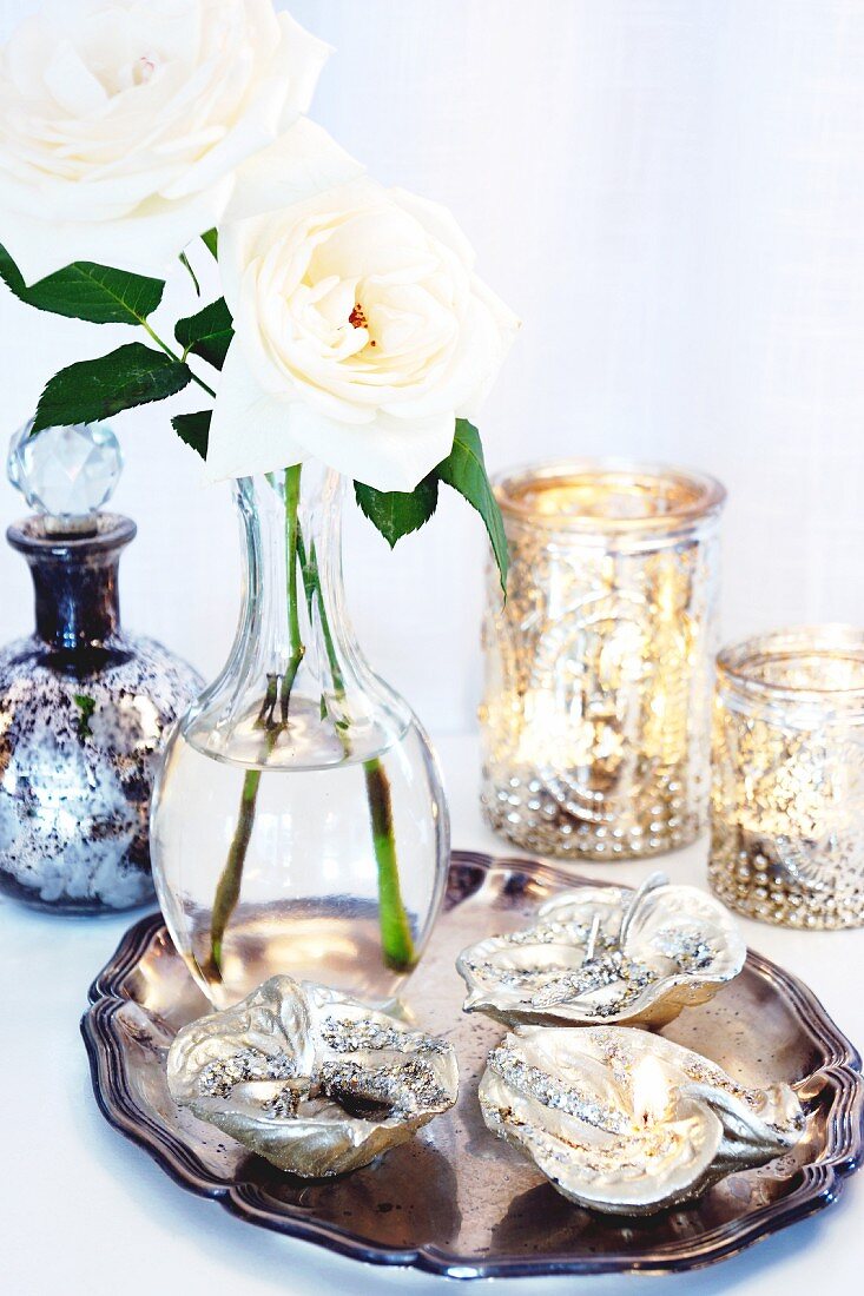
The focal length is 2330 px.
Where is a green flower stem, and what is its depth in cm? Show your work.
Position in the image: (272, 736)
Edges: (215, 977), (299, 468)
Span in the image = √((299 - 215)² + (977 - 468)²) = 516 px
Physical span ≈ 20.1 cm
Distance from the camera = focal length × physical span / span in the image = 2330 × 20.1 / 516 = 90.8 cm
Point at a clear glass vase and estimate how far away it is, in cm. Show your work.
Position in the image: (299, 780)
Edges: (292, 469), (304, 974)
Span in the image = √((304 - 292)² + (974 - 469)²) = 505 px
Physical span ≈ 19.7 cm
Distance from the camera = focal length × physical span / span in the image = 2330 × 19.7 / 505 = 90.9 cm
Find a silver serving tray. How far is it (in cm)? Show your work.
Position in the image: (459, 1157)
Edges: (94, 1092), (861, 1138)
Span in the image = √((861 - 94)² + (1138 - 1092)²) = 768 px
Physical span ≈ 28.1 cm
Distance from the camera = focal length × physical span / span in the image = 2330 × 28.1 / 768 = 85.3 cm
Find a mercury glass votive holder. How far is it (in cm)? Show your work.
Position in the image: (601, 659)
Edges: (589, 857), (617, 461)
Span in the image = √((617 - 589)² + (857 - 461)²) = 397 px
Physical span ≈ 19.0 cm
Distance from the camera = focal length × physical span / span in the image = 2330 × 19.0 / 397 = 111.5 cm
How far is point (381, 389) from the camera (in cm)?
80.1
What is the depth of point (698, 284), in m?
1.249
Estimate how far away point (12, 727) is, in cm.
103.2
